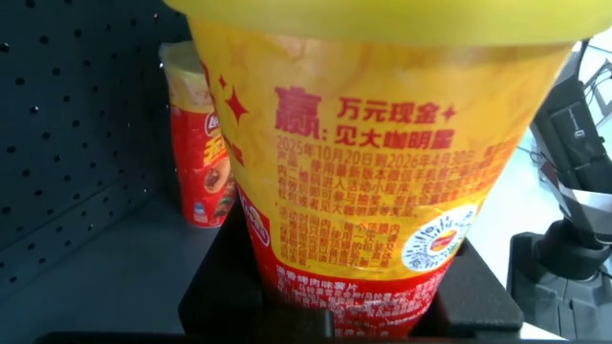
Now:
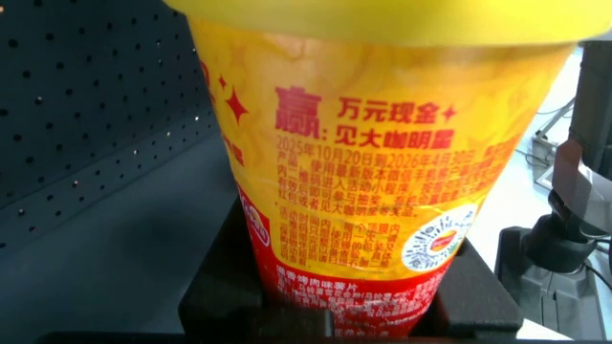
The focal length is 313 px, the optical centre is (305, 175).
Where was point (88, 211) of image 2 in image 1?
[97, 239]
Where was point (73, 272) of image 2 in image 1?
[84, 303]
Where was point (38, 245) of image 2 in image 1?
[49, 276]
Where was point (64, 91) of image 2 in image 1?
[71, 123]
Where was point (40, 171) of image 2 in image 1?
[49, 204]
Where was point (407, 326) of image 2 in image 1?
on the gripper
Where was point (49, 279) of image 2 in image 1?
[61, 311]
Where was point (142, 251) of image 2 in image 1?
[153, 278]
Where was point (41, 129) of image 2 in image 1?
[49, 163]
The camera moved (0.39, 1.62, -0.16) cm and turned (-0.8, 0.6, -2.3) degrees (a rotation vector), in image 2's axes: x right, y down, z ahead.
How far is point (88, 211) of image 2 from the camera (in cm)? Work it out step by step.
Same point in image 1: (97, 239)
Lens distortion: small
With the camera's turn undone = (97, 239) rotated by (0.8, -0.6, 2.3) degrees = (90, 226)
Shift in y = 226 - 211 = 15 px
Pixels from centre = 226 - 175 = 51 px
Depth = (focal length * move down - pixels from centre * move ahead) / shift = (313 * 1.62 - 51 * (-0.16)) / 15 = (507.06 - (-8.16)) / 15 = 515.22 / 15 = 34.3 cm
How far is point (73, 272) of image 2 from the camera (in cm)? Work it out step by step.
Same point in image 1: (84, 303)
Lens distortion: small
With the camera's turn undone = (84, 303) rotated by (0.8, -0.6, 2.3) degrees = (75, 290)
Shift in y = 290 - 272 = 18 px
Pixels from centre = 290 - 175 = 115 px
Depth = (focal length * move down - pixels from centre * move ahead) / shift = (313 * 1.62 - 115 * (-0.16)) / 18 = (507.06 - (-18.4)) / 18 = 525.46 / 18 = 29.2 cm
